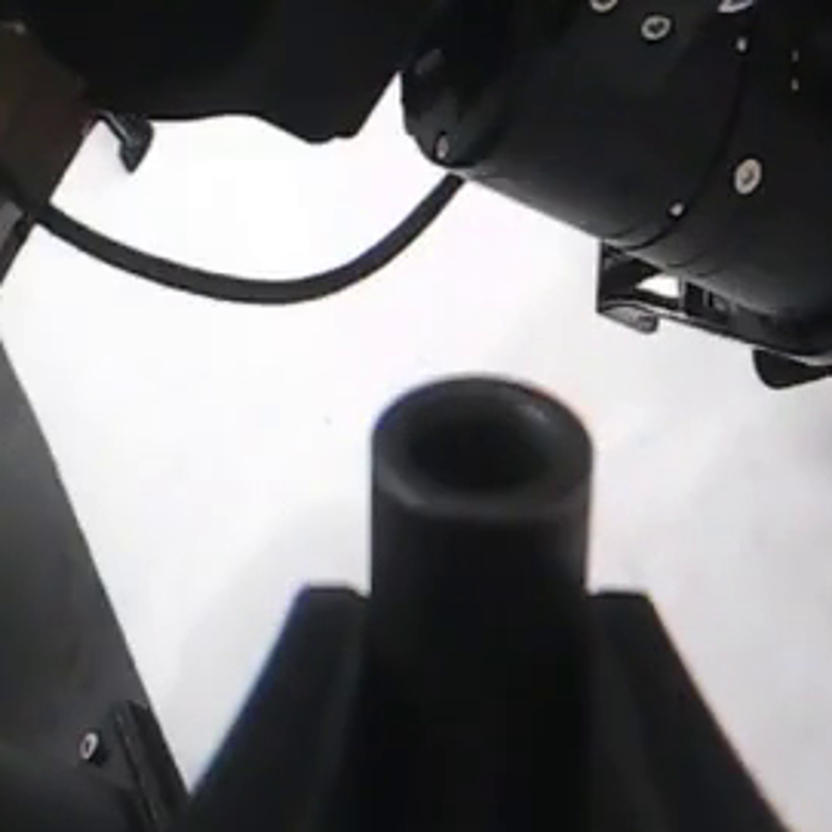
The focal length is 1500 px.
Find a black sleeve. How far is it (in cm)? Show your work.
Position in the image: (477, 618)
Opposite edges: (364, 683), (588, 685)
Size in pixels = √((588 − 364)² + (685 − 683)²) = 224 px
Real size ≈ 1.6 cm
Distance = focal length × real size ÷ size in pixels = 1500 × 1.6 ÷ 224 = 10.7 cm
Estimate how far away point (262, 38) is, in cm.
22.1
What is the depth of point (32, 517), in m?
0.62
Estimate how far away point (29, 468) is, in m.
0.64
